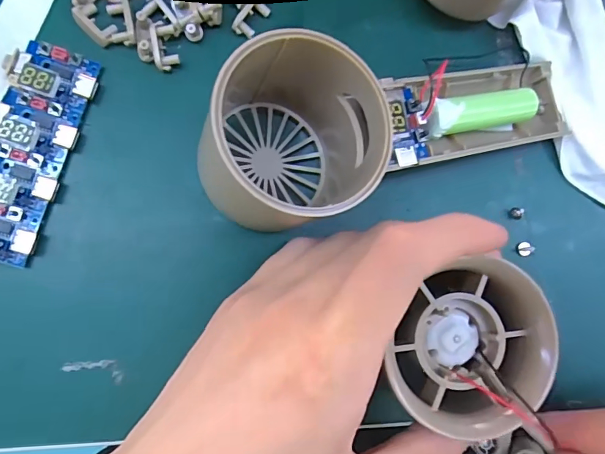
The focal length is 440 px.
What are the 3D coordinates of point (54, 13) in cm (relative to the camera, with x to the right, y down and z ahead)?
(-10.2, -8.8, 17.8)

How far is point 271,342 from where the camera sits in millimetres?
131

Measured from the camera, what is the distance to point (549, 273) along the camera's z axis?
0.203 metres

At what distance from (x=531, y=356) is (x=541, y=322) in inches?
0.46

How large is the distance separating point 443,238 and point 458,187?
7.7 centimetres

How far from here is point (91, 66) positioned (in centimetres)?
17.6

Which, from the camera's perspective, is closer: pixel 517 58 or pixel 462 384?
pixel 462 384

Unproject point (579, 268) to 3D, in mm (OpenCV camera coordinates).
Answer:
(128, 19, 206)

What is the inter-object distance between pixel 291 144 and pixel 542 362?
0.122 m

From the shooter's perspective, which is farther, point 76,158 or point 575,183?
point 575,183

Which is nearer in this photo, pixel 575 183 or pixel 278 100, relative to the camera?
pixel 278 100

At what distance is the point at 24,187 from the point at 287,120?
108 mm

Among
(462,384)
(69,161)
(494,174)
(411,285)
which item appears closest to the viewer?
(411,285)

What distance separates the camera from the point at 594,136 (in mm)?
203

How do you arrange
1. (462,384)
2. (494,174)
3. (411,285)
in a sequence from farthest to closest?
(494,174) → (462,384) → (411,285)

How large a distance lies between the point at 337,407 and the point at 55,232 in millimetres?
131

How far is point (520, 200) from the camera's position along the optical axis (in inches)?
8.00

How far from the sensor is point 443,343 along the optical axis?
0.491 ft

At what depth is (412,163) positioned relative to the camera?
0.556 ft

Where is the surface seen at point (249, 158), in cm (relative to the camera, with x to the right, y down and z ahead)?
(-2.2, -2.8, 17.7)

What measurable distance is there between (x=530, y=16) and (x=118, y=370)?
0.232m

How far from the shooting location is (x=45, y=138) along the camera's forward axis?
0.556 feet

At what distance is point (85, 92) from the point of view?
0.567 ft
